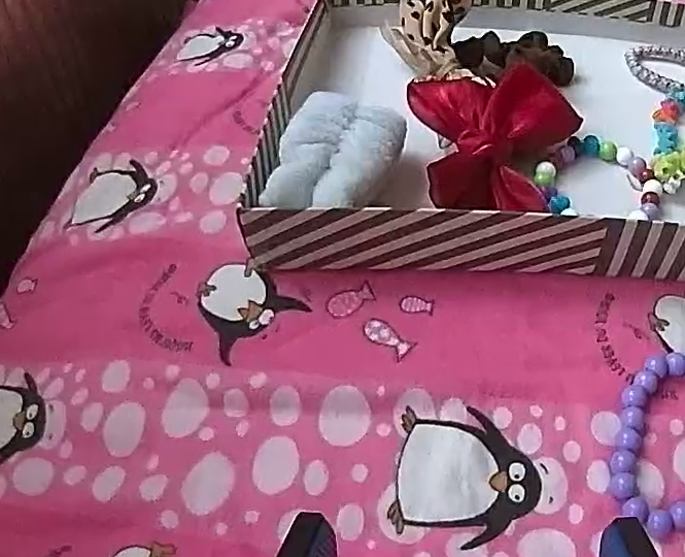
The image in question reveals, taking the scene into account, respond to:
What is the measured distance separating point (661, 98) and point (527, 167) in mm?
121

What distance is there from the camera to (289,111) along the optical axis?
1.053 feet

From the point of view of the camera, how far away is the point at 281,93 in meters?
0.307

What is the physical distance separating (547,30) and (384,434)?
0.305 m

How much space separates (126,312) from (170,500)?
93 mm

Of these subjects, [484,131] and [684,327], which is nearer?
[684,327]

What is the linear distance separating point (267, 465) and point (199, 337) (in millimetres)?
67

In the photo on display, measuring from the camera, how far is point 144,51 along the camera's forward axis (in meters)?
0.632

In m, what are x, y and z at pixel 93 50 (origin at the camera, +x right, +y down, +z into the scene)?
(-0.239, -0.218, 0.541)

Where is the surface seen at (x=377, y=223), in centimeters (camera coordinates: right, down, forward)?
(1.3, -2.1, 24.5)

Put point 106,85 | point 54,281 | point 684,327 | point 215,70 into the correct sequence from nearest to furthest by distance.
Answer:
1. point 684,327
2. point 54,281
3. point 215,70
4. point 106,85

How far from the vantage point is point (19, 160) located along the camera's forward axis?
0.458 metres

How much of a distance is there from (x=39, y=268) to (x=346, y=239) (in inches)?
6.38

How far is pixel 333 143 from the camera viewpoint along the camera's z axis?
0.267m

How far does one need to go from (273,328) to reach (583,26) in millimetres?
293

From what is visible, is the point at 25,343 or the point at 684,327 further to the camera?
the point at 25,343

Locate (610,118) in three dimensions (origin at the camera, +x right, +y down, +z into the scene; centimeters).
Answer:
(14.4, -9.4, 32.6)

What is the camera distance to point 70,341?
0.264 meters

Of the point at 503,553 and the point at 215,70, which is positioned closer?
the point at 503,553

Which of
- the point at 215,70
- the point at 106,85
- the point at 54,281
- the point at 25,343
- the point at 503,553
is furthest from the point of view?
the point at 106,85

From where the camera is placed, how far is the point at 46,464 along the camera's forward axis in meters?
0.223

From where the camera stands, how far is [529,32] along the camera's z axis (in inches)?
13.95

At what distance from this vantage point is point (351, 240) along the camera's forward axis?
25.4 centimetres
